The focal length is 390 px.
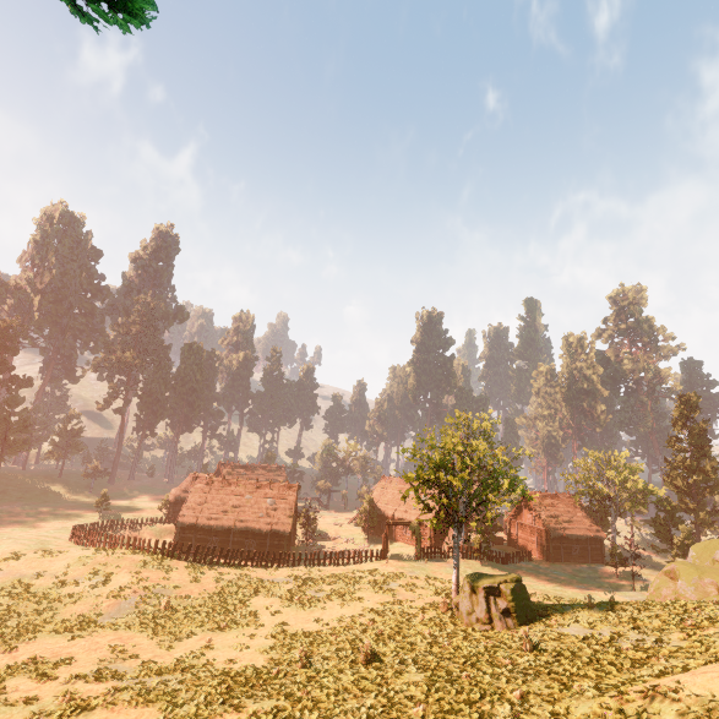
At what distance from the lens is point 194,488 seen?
45582 millimetres

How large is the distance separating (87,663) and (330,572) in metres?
19.9

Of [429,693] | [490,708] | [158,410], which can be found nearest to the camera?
[490,708]

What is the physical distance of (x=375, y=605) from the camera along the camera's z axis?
84.1 feet

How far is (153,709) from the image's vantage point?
13191mm

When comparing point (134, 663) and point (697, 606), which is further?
point (697, 606)

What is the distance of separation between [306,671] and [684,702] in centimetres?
1261

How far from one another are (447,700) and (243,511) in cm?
3602

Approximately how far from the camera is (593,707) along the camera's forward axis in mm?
10321

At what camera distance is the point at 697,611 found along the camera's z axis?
18.6m

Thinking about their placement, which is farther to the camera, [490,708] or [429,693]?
[429,693]

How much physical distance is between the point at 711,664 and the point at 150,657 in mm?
21645

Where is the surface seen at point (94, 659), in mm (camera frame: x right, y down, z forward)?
(-11866, 13440, 17187)

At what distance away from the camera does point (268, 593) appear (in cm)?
2725

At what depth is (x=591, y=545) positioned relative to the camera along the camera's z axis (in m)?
51.3

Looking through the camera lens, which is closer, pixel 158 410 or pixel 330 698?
pixel 330 698

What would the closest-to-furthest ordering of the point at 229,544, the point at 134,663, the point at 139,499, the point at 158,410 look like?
1. the point at 134,663
2. the point at 229,544
3. the point at 139,499
4. the point at 158,410

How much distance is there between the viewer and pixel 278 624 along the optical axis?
2267cm

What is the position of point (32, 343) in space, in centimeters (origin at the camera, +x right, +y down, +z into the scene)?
(-6484, -301, 7522)

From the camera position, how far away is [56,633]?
63.0ft

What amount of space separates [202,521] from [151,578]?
53.6 ft

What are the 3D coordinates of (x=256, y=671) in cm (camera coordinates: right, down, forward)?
(-432, 1301, 1623)

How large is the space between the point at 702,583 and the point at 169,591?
3244 cm
